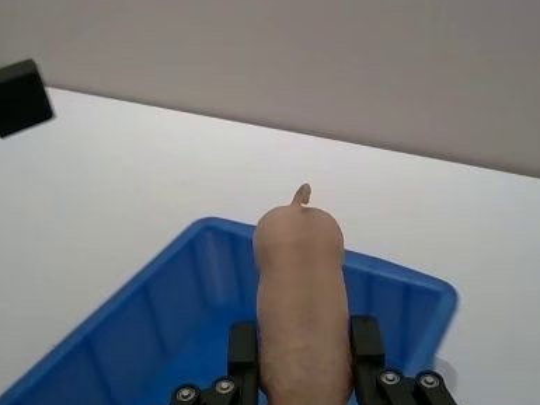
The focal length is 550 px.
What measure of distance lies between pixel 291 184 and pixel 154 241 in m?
0.140

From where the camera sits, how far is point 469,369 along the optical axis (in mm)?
343

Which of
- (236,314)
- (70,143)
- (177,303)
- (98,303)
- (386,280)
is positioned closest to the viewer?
(386,280)

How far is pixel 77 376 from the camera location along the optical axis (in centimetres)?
30.1

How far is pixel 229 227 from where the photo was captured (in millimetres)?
367

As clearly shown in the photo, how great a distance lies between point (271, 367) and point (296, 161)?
0.421 metres

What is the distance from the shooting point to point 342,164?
55.3 cm

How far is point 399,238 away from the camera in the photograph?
1.486ft

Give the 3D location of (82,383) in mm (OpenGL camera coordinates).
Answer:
(-102, -99, -304)

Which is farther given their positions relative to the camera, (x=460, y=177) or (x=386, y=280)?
(x=460, y=177)

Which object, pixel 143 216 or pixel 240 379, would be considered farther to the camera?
pixel 143 216

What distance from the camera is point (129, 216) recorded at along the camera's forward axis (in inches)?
20.36

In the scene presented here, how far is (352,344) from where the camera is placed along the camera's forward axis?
161mm

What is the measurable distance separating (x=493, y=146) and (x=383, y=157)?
0.345ft

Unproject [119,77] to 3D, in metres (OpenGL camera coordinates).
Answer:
(-0.197, 0.164, -0.731)

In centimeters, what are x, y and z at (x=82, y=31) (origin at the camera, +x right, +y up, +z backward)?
(-24.4, 22.2, -72.0)

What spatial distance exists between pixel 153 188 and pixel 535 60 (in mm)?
369

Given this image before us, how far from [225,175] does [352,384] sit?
0.414 meters

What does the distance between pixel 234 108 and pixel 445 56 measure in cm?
26.0

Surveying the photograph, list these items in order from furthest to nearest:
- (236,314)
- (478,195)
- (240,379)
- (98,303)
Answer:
(478,195), (98,303), (236,314), (240,379)

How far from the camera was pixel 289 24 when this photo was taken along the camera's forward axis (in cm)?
56.3

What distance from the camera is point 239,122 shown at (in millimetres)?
655
